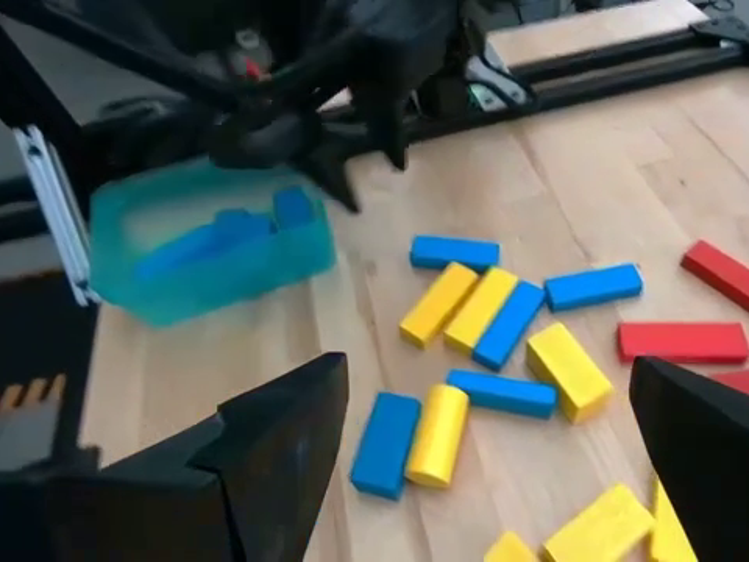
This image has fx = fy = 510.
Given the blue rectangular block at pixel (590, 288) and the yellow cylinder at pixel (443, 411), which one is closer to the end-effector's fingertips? the yellow cylinder
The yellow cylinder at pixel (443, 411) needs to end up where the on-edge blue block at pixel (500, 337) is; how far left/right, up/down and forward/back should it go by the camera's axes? 4.2 centimeters to the right, 4.4 centimeters up and 4.7 centimeters forward
